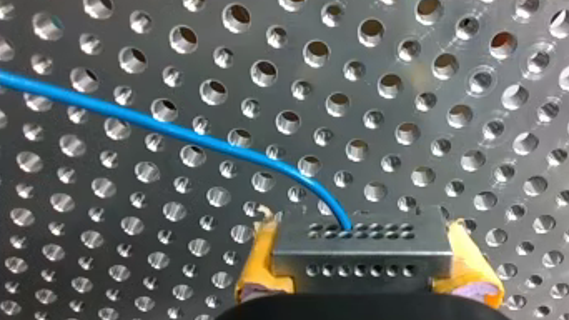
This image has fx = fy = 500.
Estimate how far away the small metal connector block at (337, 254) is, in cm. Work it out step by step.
True size ≈ 3.9 cm
Edges: (273, 258), (449, 249)
Size in the image = sqrt((449 - 273)^2 + (258 - 249)^2) = 176 px
Distance = focal length * true size / size in the image = 500 * 3.9 / 176 = 11.1 cm
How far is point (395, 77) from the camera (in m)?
0.180
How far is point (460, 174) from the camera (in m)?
0.196
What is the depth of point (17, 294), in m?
0.230
